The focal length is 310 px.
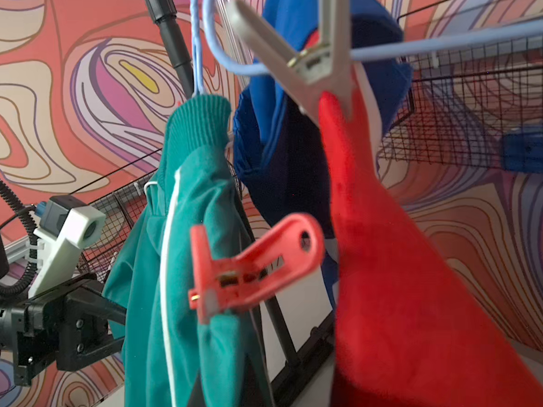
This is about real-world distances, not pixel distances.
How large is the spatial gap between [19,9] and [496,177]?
86.5cm

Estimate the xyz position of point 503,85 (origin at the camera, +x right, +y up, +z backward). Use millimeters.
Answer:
(298, 145, -446)

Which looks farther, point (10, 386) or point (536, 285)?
point (10, 386)

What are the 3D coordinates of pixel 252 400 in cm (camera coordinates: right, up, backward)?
(-0.5, -4.2, -7.2)

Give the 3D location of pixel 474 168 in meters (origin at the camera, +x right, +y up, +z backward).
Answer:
(0.308, 0.052, -0.526)

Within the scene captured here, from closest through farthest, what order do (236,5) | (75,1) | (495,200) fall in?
(236,5), (495,200), (75,1)

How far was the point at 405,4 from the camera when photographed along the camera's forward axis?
1.600 feet

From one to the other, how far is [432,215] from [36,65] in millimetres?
807

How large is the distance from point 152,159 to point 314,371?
545 millimetres

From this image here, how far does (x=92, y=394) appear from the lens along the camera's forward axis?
72.0 centimetres

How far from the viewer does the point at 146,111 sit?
68.4 centimetres

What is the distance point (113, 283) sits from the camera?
0.294 m

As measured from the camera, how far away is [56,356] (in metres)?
0.275

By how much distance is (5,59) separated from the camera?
0.517 meters

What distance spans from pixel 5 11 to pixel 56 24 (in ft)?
0.278

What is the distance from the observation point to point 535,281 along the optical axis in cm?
53.0

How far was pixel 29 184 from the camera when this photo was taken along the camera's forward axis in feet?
1.878

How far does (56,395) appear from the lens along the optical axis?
67.2 cm

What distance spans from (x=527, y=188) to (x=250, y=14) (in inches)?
21.30

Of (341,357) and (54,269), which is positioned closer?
(341,357)

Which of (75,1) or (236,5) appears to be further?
(75,1)

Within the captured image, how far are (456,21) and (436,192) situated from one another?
0.258 m

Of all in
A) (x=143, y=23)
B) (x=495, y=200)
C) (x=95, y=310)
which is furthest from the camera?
(x=143, y=23)
